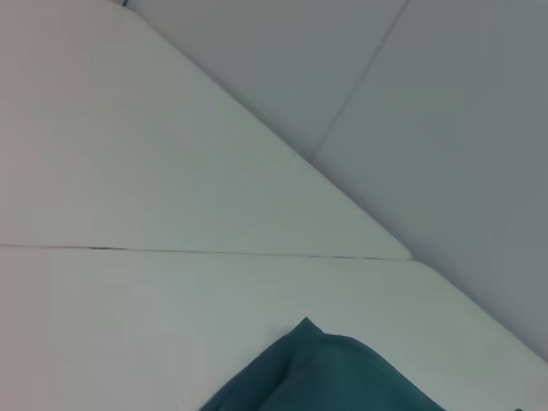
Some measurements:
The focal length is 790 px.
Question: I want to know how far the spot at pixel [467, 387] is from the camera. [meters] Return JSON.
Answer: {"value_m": 0.617}

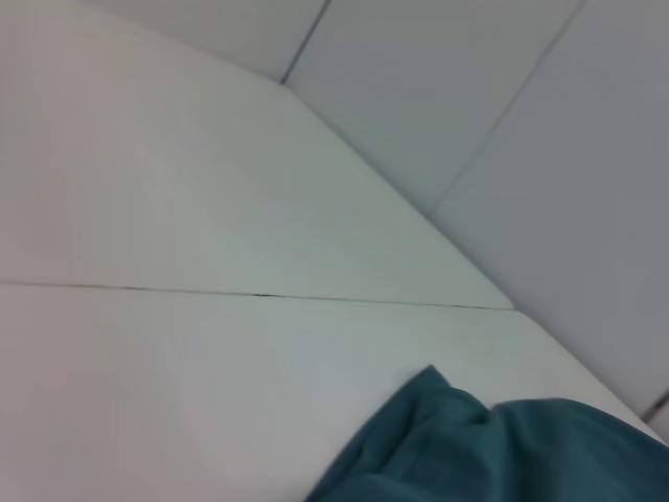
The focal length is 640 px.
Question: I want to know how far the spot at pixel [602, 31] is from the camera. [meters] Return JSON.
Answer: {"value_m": 0.800}

